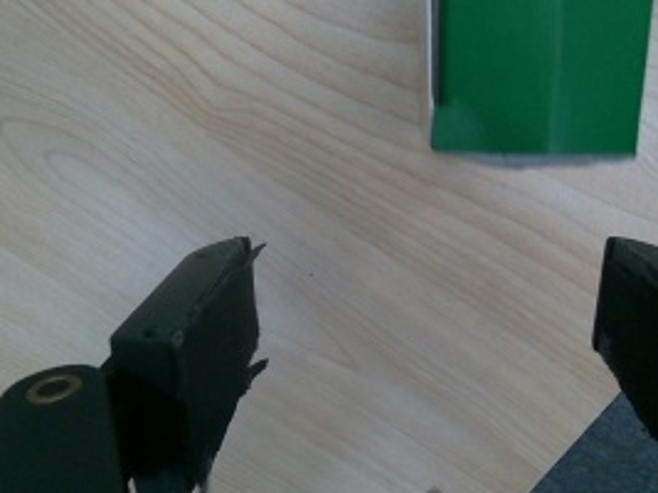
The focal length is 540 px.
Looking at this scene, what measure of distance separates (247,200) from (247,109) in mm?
36

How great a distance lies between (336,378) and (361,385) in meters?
0.011

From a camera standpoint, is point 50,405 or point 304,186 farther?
point 304,186

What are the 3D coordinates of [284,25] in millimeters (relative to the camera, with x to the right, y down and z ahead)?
(-16, -83, 203)

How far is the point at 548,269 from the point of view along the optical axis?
0.700 feet

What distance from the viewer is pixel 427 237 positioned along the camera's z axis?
21.6cm

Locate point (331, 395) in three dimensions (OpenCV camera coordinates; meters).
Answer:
(0.002, 0.066, 0.239)

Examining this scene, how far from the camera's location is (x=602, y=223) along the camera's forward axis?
206 mm

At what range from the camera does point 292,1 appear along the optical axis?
0.201 metres

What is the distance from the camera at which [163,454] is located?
0.075m

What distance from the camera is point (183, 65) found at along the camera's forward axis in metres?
0.212

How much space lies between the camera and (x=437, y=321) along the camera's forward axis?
0.737 ft

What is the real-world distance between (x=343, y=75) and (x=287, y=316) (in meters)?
0.102

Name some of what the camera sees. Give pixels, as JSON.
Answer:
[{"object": "green box", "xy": [538, 48]}]

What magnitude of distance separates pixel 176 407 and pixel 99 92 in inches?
7.11

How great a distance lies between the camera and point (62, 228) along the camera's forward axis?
23.5 cm

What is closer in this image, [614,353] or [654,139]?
[614,353]
